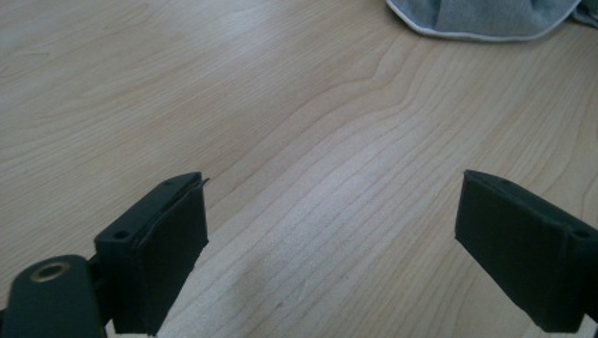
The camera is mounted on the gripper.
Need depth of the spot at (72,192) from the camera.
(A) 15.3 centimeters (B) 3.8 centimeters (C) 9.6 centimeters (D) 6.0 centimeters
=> (A) 15.3 centimeters
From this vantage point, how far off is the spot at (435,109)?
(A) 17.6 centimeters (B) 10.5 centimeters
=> (A) 17.6 centimeters
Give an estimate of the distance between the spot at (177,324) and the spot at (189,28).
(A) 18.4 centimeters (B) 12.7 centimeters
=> (A) 18.4 centimeters
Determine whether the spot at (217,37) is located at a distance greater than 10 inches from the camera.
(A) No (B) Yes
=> (A) No
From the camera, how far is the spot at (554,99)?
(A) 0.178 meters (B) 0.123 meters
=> (A) 0.178 meters
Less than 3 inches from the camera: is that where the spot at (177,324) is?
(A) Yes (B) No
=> (B) No
